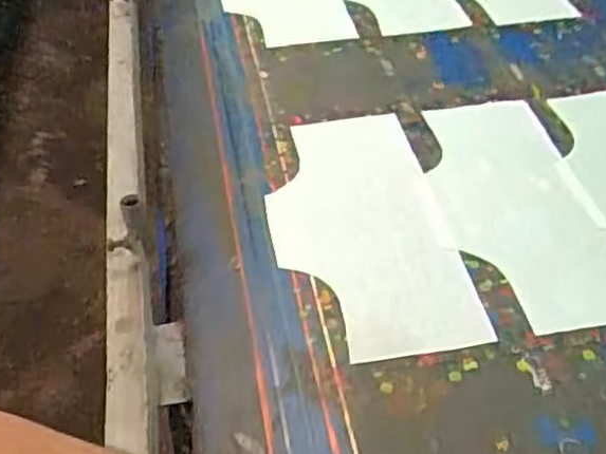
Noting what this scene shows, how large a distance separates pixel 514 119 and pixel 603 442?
41.3cm

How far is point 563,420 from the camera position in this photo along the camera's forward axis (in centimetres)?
55.3

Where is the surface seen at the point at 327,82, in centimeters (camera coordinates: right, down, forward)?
(3.0, -17.6, 89.7)

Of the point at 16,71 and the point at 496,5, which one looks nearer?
the point at 496,5

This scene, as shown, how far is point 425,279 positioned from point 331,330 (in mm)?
104

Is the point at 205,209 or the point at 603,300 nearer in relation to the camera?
the point at 603,300

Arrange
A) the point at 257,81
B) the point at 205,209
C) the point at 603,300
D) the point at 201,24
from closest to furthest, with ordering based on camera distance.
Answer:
the point at 603,300 → the point at 205,209 → the point at 257,81 → the point at 201,24

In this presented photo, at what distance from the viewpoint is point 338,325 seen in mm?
620

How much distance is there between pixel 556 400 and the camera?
566 mm

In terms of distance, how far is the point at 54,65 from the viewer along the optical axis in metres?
2.457

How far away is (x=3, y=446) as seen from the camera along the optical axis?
37.4 cm

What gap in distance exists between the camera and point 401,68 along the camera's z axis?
36.23 inches

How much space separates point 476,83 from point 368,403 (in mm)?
481

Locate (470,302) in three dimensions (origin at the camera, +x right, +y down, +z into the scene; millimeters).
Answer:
(145, 66, 640)

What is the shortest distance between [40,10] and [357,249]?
232.9cm

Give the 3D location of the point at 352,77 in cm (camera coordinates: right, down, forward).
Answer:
(6.1, -18.4, 90.6)

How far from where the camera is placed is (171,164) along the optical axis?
88.5 cm

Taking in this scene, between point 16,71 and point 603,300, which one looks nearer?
point 603,300

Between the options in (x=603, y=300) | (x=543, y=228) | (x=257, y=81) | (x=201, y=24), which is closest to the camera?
(x=603, y=300)

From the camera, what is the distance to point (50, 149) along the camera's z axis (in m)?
2.358

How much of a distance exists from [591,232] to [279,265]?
0.987 feet

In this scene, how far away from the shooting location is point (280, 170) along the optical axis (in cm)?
76.4

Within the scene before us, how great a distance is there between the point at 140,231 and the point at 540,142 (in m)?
0.443
